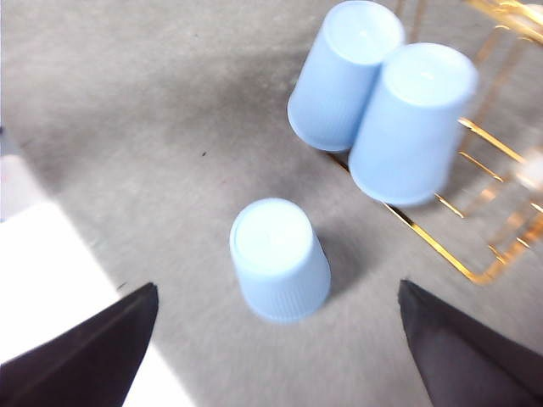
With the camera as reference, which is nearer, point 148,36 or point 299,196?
point 299,196

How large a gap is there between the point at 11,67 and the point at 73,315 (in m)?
0.36

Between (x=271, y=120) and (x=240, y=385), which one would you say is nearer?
(x=240, y=385)

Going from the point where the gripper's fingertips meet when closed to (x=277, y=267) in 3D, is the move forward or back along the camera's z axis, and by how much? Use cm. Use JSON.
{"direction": "forward", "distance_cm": 9.8}

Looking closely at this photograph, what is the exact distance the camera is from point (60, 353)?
8.1 centimetres

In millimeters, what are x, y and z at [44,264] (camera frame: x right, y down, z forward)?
(-229, 61, 377)

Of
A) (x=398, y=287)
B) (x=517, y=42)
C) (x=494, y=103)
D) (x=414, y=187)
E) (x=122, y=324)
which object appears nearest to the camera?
(x=122, y=324)

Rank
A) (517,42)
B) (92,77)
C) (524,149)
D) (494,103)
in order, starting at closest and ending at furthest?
(524,149)
(494,103)
(517,42)
(92,77)

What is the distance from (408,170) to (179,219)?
0.22 metres

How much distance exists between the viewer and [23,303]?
36.2cm

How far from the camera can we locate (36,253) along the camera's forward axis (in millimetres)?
383

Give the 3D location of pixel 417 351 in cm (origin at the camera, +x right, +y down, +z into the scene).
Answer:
(3.9, 4.2, 10.8)

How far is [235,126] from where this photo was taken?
42.5 cm

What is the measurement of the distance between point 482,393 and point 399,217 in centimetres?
29.0

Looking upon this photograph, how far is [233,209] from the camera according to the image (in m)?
0.38

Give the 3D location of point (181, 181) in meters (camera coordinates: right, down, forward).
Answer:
(-0.101, -0.022, 0.402)

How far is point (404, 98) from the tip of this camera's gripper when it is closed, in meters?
0.17

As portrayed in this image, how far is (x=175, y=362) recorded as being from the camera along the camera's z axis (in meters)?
0.33

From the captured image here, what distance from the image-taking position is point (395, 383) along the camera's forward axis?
30.4cm

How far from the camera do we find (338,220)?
0.37 metres

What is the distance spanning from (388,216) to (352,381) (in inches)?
5.84

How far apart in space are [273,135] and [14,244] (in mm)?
288

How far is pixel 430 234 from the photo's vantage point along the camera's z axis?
350mm

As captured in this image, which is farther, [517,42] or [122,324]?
[517,42]

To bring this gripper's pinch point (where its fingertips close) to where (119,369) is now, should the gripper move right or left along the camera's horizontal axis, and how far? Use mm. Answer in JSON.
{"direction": "left", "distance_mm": 42}

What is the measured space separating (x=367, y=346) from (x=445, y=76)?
8.43 inches

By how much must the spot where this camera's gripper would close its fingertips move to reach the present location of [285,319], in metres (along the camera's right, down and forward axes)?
(0.005, 0.069, 0.198)
